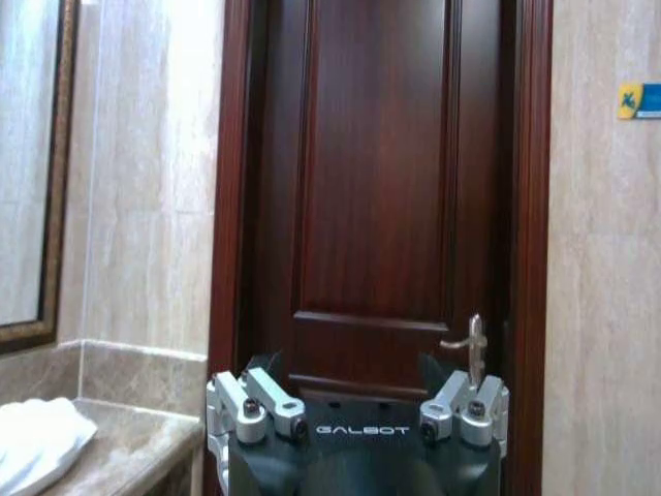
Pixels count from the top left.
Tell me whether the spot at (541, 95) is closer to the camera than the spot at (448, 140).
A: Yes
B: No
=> A: Yes
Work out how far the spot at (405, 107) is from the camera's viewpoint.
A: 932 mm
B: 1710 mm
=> A: 932 mm
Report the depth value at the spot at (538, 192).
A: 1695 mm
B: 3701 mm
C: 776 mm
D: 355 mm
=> C: 776 mm
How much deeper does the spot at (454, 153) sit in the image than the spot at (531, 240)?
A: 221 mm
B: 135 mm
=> B: 135 mm
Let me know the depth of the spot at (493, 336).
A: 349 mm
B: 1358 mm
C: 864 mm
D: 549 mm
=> C: 864 mm
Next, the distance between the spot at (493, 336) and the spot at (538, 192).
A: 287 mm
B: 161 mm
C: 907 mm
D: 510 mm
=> A: 287 mm
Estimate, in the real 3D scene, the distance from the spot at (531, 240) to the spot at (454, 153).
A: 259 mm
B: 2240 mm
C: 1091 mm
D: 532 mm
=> A: 259 mm
